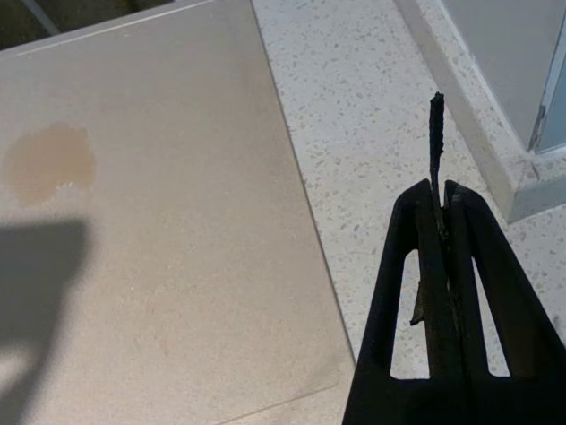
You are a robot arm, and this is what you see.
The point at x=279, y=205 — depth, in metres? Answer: 0.377m.
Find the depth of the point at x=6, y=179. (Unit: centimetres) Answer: 43.1cm or so.
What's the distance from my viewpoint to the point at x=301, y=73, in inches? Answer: Looks like 17.3in.
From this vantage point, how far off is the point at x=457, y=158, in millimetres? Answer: About 369mm from the camera.
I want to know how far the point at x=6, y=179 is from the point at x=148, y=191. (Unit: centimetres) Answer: Estimated: 10.2cm.
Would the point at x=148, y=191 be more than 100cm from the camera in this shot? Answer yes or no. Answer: no
